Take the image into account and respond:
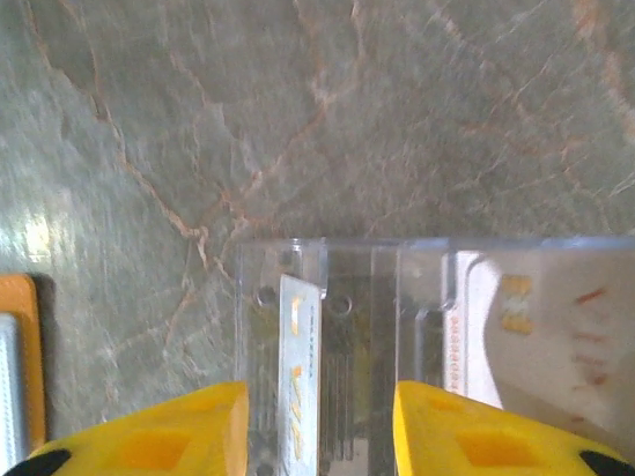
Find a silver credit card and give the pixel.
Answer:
(298, 399)

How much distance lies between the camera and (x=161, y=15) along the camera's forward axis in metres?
0.164

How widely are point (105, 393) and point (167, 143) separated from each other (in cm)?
9.2

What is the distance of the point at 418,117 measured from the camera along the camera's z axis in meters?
0.162

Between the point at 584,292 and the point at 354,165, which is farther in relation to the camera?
the point at 354,165

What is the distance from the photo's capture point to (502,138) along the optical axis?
0.162 metres

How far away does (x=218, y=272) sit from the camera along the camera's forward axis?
0.531 feet

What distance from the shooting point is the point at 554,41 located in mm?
162

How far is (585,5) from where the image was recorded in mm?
162

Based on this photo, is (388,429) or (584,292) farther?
(388,429)

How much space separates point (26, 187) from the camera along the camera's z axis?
0.163 metres

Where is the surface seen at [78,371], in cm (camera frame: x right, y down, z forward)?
(-8.6, 4.8, 16.2)

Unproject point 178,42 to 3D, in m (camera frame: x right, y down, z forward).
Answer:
(-0.051, -0.072, 0.164)

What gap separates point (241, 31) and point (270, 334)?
0.110 m

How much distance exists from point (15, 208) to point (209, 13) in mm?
100

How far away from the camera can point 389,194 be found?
0.531 ft

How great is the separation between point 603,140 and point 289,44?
11.9 cm
